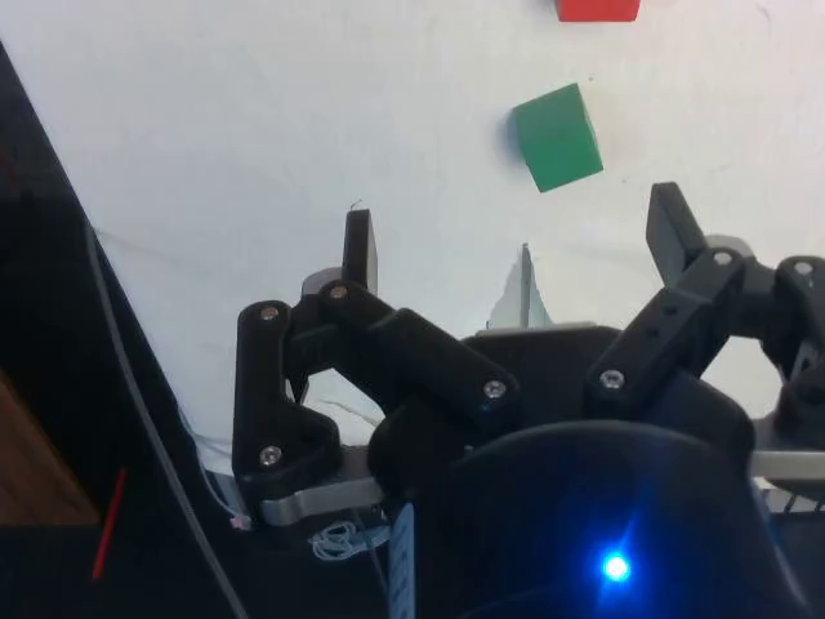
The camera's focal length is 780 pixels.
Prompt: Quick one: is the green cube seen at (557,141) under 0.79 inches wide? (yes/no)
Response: no

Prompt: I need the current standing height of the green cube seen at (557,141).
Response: It's 2.1 inches tall.

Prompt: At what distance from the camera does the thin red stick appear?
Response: Roughly 46.2 inches from the viewpoint.

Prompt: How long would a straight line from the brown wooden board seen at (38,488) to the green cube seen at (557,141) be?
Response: Roughly 34.7 inches.

